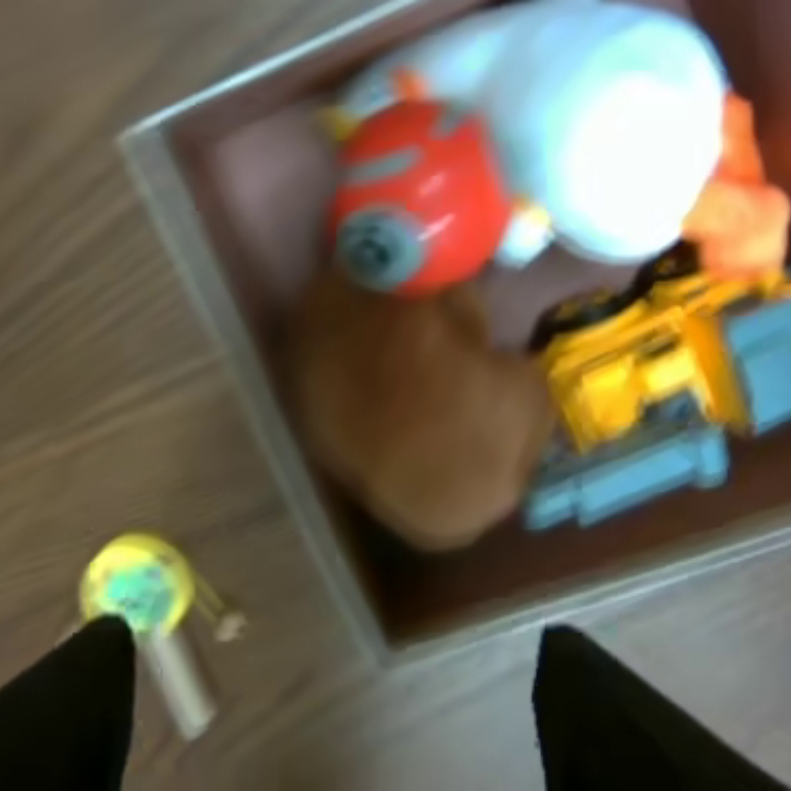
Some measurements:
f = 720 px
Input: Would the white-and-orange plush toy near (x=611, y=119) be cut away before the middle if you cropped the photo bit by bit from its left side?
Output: No
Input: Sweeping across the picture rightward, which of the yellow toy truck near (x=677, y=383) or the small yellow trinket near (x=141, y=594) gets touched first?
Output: The small yellow trinket
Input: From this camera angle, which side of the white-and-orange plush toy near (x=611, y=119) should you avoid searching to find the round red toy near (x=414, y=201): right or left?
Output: Right
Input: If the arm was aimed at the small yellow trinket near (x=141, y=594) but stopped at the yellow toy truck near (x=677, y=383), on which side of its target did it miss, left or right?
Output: Right
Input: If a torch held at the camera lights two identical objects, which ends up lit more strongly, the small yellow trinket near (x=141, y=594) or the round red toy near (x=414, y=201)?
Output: The round red toy
